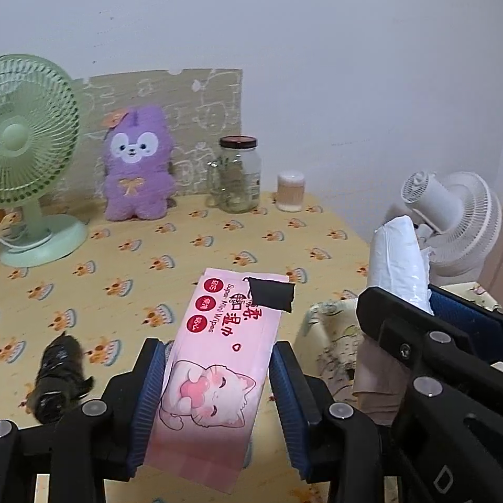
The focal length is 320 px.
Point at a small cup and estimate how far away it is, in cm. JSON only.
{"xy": [290, 192], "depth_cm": 60.8}
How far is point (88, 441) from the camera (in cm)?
6.3
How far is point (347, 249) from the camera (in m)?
0.493
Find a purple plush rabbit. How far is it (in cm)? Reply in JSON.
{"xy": [137, 165], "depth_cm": 55.0}
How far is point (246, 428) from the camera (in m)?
0.101
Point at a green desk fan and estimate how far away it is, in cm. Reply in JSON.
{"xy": [11, 149], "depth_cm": 33.1}
